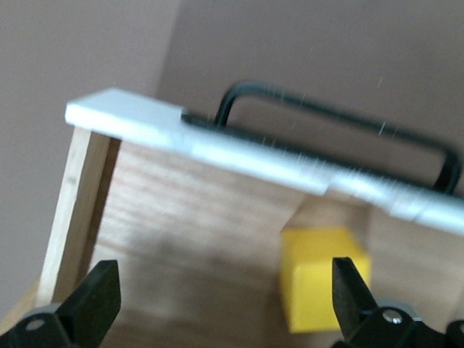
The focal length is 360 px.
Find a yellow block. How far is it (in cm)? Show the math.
Pixel: (309, 248)
Endpoints: (324, 228), (326, 330)
Apparent size = √((326 - 324)² + (330 - 228)²) = 102 px
Physical size ≈ 6.5 cm
Depth = focal length × physical size / apparent size = 360 × 6.5 / 102 = 22.9 cm
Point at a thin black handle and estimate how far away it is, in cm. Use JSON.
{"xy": [450, 172], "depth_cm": 22.9}
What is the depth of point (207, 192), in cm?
25.4
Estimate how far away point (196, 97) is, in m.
0.36
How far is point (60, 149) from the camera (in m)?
0.36
